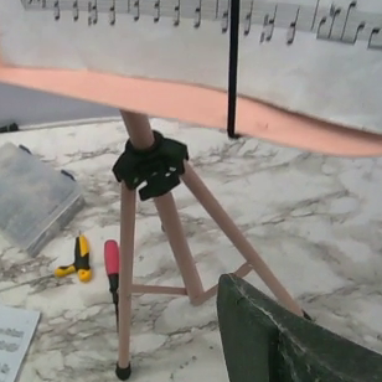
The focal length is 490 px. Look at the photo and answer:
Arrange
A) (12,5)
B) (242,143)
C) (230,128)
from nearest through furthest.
(230,128) < (12,5) < (242,143)

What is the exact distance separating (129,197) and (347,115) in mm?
249

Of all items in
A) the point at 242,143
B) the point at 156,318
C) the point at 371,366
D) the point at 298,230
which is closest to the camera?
the point at 371,366

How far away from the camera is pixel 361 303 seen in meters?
0.610

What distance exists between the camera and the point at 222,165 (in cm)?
77.7

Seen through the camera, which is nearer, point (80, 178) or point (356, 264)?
point (356, 264)

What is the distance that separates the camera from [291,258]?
66.0 cm

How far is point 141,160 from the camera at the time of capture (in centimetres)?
38.9

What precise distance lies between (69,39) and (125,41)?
0.030 meters

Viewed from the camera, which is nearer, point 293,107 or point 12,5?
point 293,107

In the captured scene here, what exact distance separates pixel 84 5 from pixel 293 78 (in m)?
0.102

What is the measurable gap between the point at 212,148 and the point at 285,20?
2.028 ft

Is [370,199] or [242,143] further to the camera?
[242,143]

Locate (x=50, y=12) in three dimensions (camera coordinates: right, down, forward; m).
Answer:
(-0.067, -0.084, 0.228)

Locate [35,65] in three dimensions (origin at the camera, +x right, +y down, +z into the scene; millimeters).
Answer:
(-78, -63, 240)

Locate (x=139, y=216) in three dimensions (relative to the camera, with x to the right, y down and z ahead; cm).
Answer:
(-8.0, 3.9, 74.1)

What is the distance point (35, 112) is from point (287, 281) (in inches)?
22.11

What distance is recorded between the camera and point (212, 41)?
20.6cm

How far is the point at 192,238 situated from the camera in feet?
2.306

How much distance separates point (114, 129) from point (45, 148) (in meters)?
0.133

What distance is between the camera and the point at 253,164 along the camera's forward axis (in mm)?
768

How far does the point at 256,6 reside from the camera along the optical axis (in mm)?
190

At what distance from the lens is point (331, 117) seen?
7.14 inches
